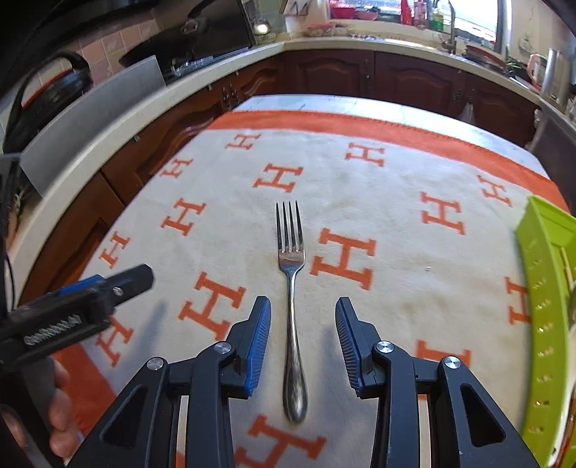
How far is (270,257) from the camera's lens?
18.4 centimetres

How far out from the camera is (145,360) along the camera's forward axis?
0.140 meters

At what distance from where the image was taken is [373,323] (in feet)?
0.451

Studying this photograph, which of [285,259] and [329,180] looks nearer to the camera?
[285,259]

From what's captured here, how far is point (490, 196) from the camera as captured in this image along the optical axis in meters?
0.189

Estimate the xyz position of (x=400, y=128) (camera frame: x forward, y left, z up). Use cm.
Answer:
(29.1, -16.5, 16.2)

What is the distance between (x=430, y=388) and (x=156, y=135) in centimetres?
52.3

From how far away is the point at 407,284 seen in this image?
0.492 ft

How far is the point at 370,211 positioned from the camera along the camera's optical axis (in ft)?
0.647

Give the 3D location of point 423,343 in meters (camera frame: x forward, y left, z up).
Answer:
(0.121, -0.089, -0.072)

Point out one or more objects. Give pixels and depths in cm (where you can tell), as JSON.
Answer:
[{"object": "tap", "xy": [453, 32]}, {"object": "pale worktop", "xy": [367, 43]}, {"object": "kettle", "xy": [554, 73]}, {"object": "steel fork", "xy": [290, 290], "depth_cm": 16.0}, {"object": "green slotted tray", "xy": [542, 298]}]

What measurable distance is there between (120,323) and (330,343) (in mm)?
189

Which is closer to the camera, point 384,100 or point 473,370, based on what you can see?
point 473,370

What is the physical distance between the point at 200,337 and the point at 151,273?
0.059 metres

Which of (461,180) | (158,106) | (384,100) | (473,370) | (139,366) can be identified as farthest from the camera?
(384,100)

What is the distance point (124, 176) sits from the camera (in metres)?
0.339

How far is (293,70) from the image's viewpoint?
0.783 metres

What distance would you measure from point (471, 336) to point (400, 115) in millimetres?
367
